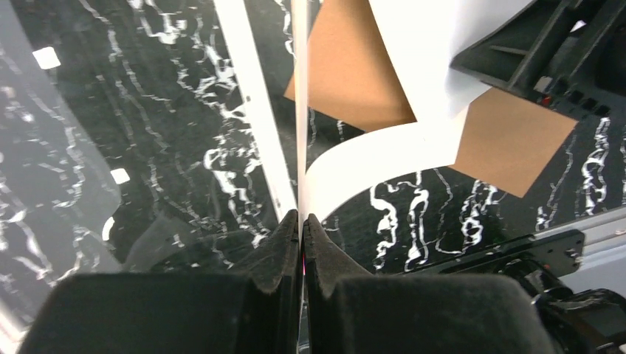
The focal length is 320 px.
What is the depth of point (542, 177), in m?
0.37
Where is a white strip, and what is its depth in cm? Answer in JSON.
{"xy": [268, 132], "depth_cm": 29.3}
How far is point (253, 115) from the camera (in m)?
0.28
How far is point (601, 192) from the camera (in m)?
0.39
